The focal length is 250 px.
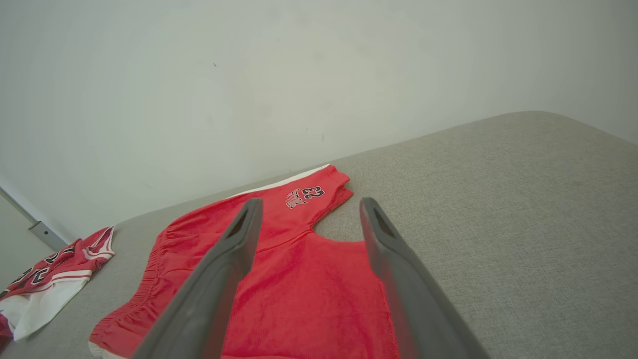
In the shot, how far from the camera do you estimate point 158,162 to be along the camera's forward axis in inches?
27.37

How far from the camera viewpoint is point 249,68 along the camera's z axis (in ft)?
1.805

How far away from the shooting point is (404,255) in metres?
0.078

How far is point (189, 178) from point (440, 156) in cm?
66.2

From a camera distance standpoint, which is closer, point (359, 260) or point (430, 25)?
point (359, 260)

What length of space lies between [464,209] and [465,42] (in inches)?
16.49

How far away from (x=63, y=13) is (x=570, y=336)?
38.18 inches

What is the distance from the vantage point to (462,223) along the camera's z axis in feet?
0.828

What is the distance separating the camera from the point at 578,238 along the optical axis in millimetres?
204

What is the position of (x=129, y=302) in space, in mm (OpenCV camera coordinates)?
(-213, 142, 267)

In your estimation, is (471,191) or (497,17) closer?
(471,191)

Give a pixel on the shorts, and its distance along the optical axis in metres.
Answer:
(309, 279), 0.247 metres

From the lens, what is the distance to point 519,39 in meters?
0.486

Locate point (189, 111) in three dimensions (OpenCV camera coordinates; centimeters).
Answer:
(-32.4, -16.7, 61.2)

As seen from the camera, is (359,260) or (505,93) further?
(505,93)

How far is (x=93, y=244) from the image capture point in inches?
19.59

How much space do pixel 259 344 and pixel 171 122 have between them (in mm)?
605

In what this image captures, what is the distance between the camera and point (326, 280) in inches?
9.35
